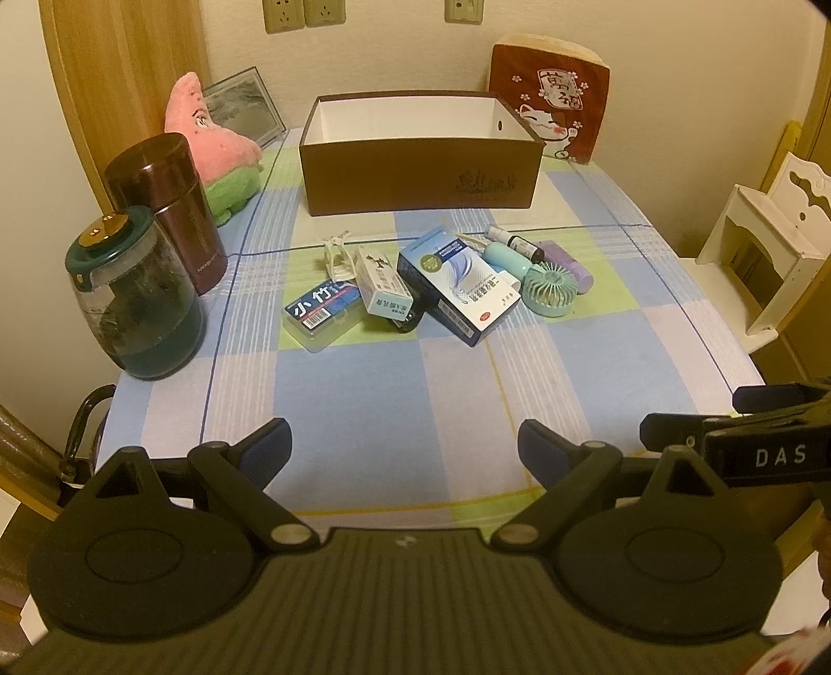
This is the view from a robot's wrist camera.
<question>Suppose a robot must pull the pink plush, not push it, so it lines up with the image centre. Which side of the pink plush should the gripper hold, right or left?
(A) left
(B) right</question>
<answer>B</answer>
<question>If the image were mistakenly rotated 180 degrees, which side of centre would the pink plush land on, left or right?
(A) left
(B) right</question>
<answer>B</answer>
